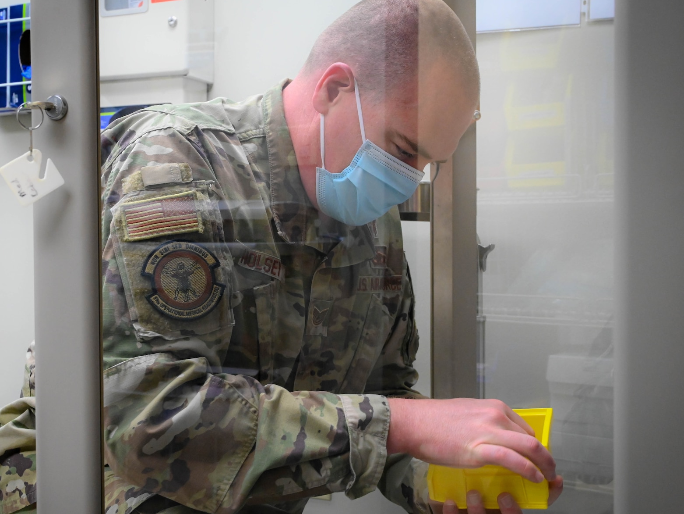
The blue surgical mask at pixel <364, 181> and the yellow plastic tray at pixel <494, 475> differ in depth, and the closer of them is the yellow plastic tray.
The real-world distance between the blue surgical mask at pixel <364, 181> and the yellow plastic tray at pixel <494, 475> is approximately 31.3 centimetres.
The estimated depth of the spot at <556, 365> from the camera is 66.7 centimetres.
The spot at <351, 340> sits 77.6 centimetres from the camera.
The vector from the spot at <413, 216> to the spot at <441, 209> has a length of 2.9 centimetres.
